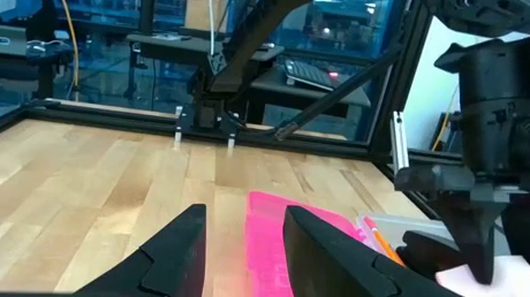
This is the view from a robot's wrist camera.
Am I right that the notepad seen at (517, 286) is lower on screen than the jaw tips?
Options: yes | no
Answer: yes
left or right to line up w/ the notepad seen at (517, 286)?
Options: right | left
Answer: right
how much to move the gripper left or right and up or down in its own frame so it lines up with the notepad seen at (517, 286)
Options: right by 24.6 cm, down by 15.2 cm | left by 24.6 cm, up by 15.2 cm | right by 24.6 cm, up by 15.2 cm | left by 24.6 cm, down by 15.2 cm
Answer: right by 24.6 cm, down by 15.2 cm
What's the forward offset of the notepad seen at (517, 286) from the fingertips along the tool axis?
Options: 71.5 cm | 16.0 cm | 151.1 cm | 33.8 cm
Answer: 16.0 cm
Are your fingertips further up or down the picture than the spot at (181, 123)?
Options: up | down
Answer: down
